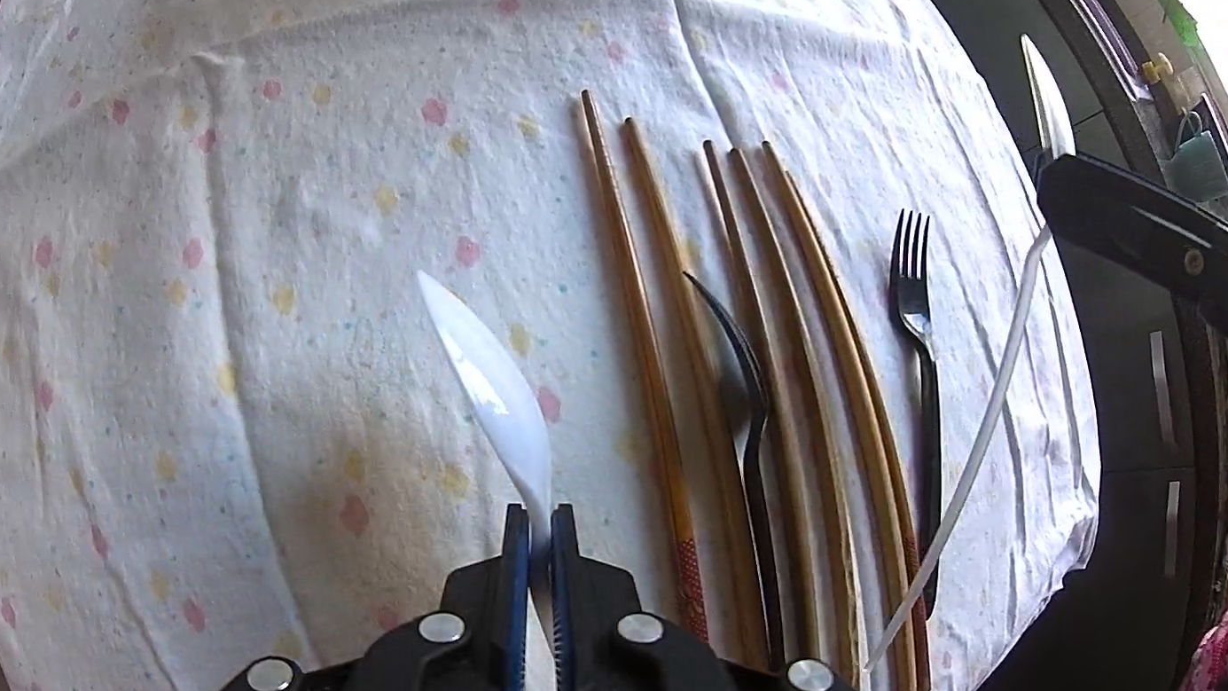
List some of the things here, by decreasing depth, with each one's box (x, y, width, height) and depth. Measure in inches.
black fork: [889, 210, 54, 404]; 7.2 in
black spoon: [684, 271, 102, 400]; 6.4 in

